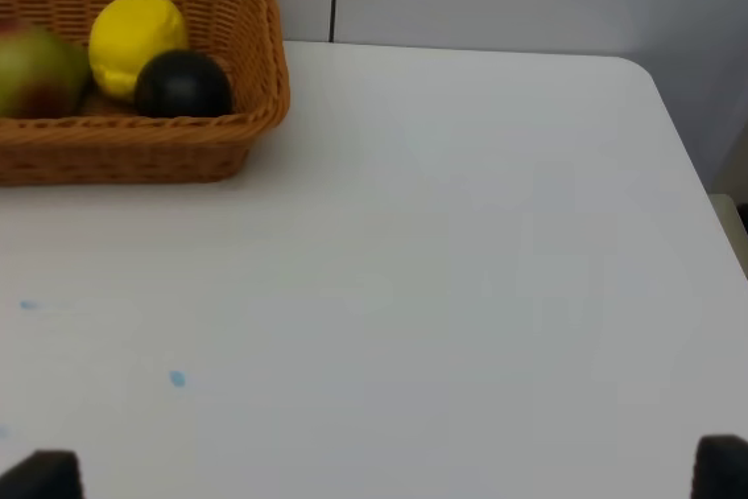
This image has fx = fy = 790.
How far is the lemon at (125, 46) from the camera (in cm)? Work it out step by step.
True span ≈ 7.5 cm
Opposite edges: (93, 77), (172, 3)
Span in pixels = √((172 - 93)² + (77 - 3)²) = 108 px
Distance = focal length · true span / span in pixels = 790 · 7.5 / 108 = 54.9 cm
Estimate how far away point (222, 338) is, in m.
0.465
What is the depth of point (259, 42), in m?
0.579
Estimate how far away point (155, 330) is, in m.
0.466
